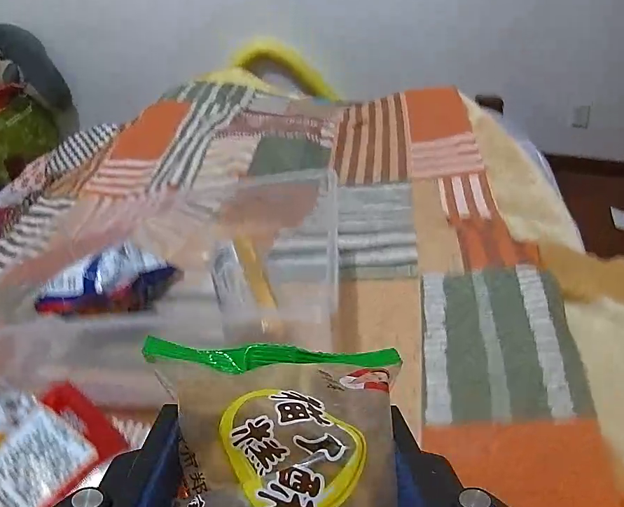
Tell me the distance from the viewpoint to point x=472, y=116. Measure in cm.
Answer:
62.6
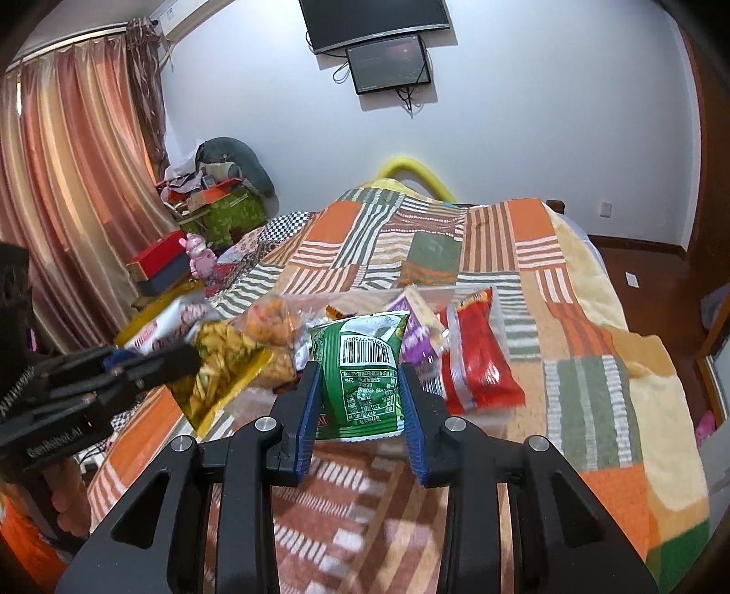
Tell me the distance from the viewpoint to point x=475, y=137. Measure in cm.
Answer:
119.8
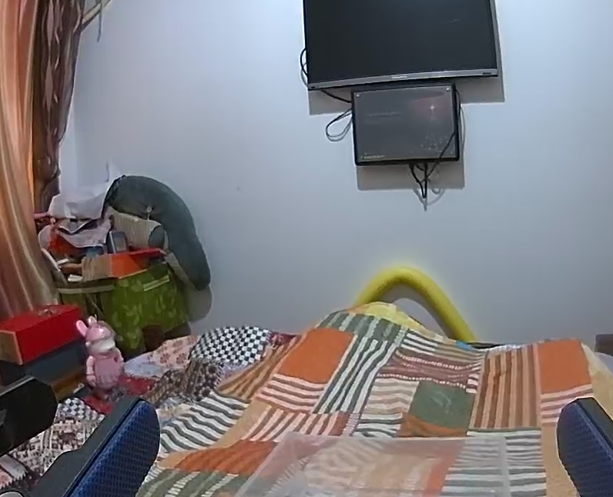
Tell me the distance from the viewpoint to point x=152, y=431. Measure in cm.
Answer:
11.2
